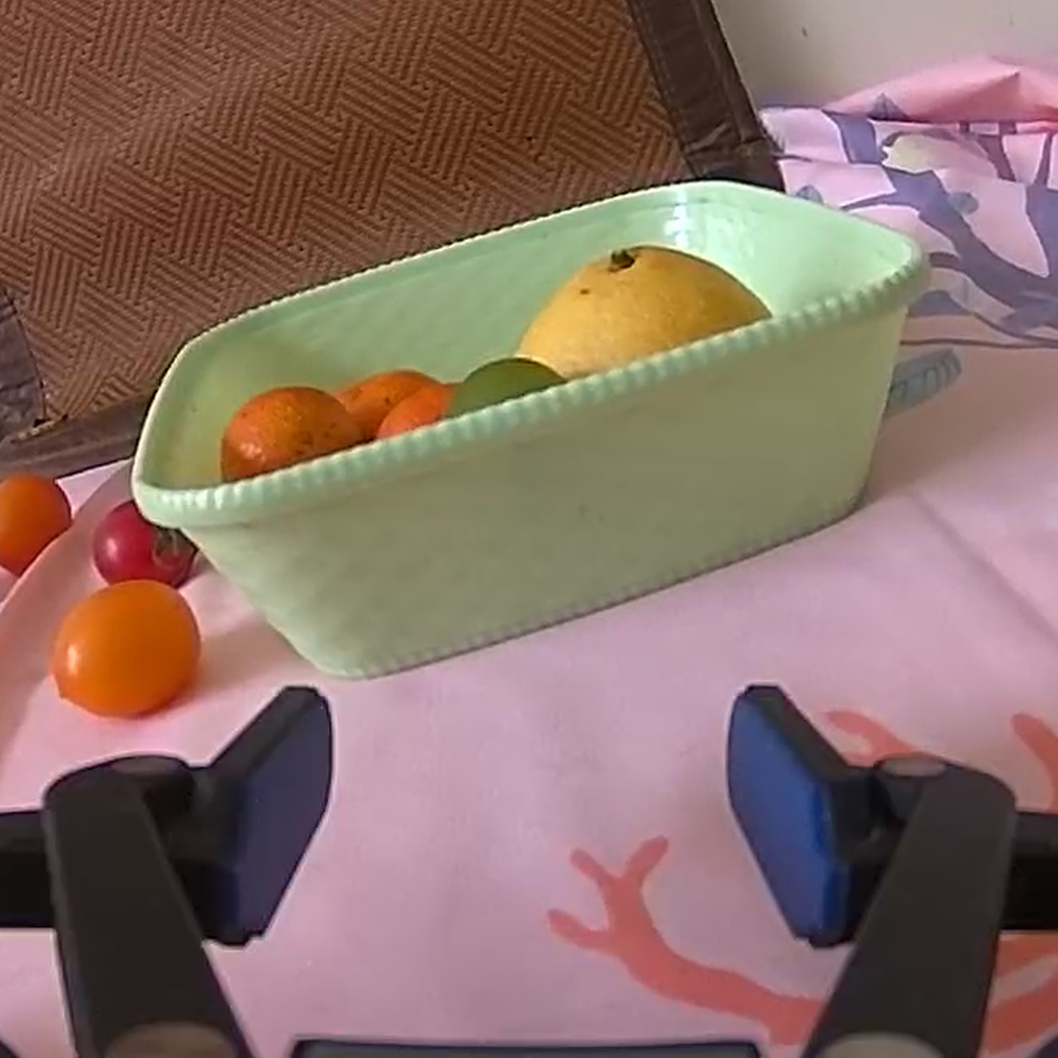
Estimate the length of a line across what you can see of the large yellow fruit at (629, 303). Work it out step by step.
True size ~ 4.6 cm
Opposite edges: (522, 338), (728, 272)
Apparent size = sqrt((728 - 522)**2 + (338 - 272)**2) = 216 px
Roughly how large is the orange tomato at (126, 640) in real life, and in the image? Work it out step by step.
True size ~ 3.0 cm
Opposite edges: (126, 582), (126, 716)
Apparent size = 716 - 582 = 134 px
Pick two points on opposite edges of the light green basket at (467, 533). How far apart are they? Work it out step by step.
True size ~ 14.4 cm
Opposite edges: (186, 532), (906, 307)
Apparent size = sqrt((906 - 186)**2 + (532 - 307)**2) = 754 px
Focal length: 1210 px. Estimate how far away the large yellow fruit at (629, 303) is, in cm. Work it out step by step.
Depth = focal length * true size / apparent size = 1210 * 4.6 / 216 = 25.8 cm
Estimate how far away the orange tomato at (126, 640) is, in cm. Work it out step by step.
Depth = focal length * true size / apparent size = 1210 * 3.0 / 134 = 27.1 cm
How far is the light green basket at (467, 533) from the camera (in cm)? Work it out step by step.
Depth = focal length * true size / apparent size = 1210 * 14.4 / 754 = 23.1 cm
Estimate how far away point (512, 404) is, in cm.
21.2
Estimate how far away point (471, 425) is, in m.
0.212
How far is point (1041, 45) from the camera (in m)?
0.528
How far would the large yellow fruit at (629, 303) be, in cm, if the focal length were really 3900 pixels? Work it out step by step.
Depth = focal length * true size / apparent size = 3900 * 4.6 / 216 = 83.1 cm
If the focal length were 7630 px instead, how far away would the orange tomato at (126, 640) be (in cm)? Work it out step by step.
Depth = focal length * true size / apparent size = 7630 * 3.0 / 134 = 170.8 cm
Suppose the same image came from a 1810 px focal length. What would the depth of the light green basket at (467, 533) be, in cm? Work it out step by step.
Depth = focal length * true size / apparent size = 1810 * 14.4 / 754 = 34.6 cm
